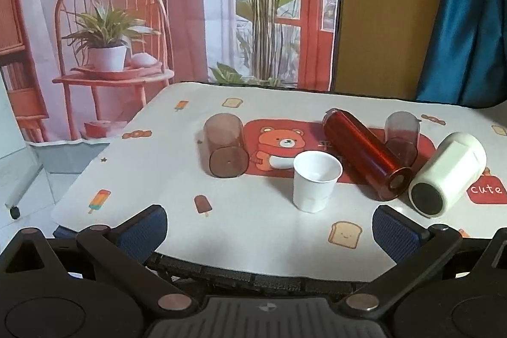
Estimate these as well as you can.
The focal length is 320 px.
As for the white tumbler at (458, 163) and the red cylinder at (360, 148), the farther away is the red cylinder.
The depth of the printed bear at (277, 144) is 57.8 cm.
